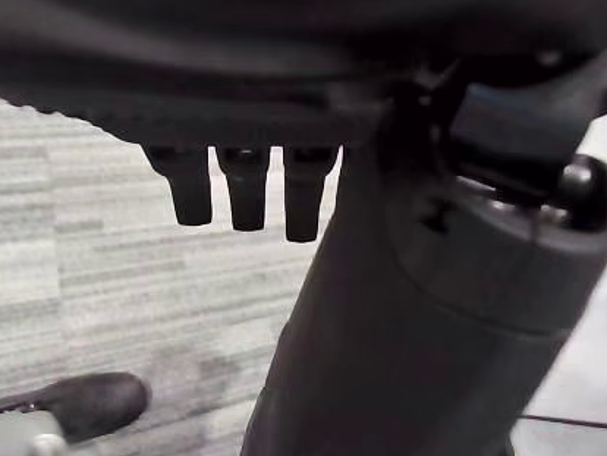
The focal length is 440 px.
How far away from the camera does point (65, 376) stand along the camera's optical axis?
51.8 centimetres

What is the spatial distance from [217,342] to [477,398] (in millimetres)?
564

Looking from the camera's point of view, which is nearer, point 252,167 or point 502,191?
point 502,191

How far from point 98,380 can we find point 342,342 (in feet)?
1.78

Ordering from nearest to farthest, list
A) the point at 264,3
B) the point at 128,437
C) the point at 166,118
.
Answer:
the point at 264,3
the point at 166,118
the point at 128,437

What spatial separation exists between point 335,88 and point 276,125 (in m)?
0.01

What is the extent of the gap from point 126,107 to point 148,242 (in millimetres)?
567

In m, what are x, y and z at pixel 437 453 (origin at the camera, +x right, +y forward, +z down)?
(0.022, 0.072, 0.037)

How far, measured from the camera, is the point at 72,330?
534mm

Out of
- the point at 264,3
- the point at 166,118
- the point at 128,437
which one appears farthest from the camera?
the point at 128,437

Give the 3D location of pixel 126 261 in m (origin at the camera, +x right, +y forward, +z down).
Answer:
(-0.236, 0.579, 0.046)

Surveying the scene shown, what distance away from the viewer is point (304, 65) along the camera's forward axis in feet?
0.17

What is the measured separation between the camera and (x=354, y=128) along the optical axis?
0.06 m

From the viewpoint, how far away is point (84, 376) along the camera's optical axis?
0.53 metres

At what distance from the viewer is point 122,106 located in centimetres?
6.2

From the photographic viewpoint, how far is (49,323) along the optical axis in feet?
1.73

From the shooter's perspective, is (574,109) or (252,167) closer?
(574,109)

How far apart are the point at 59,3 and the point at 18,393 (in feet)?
1.92

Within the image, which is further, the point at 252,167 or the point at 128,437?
the point at 128,437

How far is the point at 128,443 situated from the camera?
0.52 metres

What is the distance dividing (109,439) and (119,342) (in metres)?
0.11

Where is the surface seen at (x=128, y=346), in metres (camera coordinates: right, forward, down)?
(-0.224, 0.551, 0.153)

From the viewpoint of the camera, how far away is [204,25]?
4.9 centimetres
